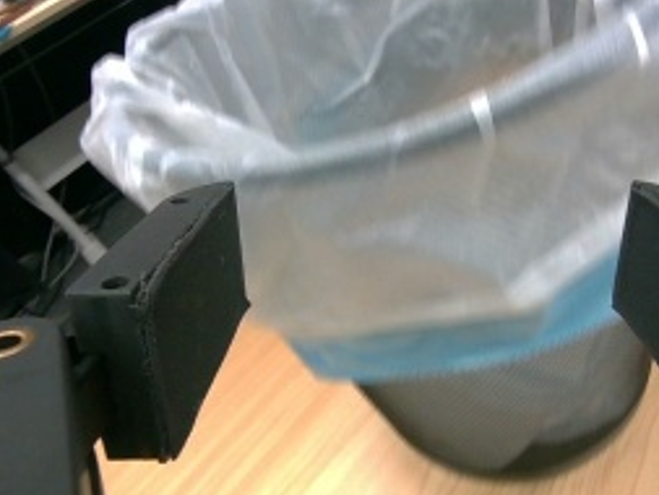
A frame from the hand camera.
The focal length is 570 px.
- Could you check which is nearer to the camera, the surface at (66, 113) or the thin translucent bag @ (472, 123)?
[a] the thin translucent bag @ (472, 123) [b] the surface at (66, 113)
- a
- Tell me the distance from the camera to the surface at (326, 285).
[a] 17.9 cm [b] 28.8 cm
- a
- Report the depth value at the surface at (9, 238).
[a] 52.7 cm [b] 189.7 cm [c] 99.9 cm
- b
- How far is the surface at (358, 316) from where the picture was taken?
[a] 67.3 cm [b] 18.7 cm [c] 35.4 cm
- b
- From the camera, how far is the surface at (639, 89)?
[a] 111.0 cm [b] 54.5 cm [c] 13.2 cm [d] 26.8 cm
- c
- Could you estimate how far the surface at (589, 376) is from the camera?
[a] 15.0 cm [b] 27.6 cm
- b
- Tell me the distance between the surface at (66, 113) and the thin translucent bag @ (472, 123).
[a] 201.5 cm [b] 293.9 cm
- a
- The surface at (389, 82): less than 50 cm from camera?
[a] Yes [b] No
- a
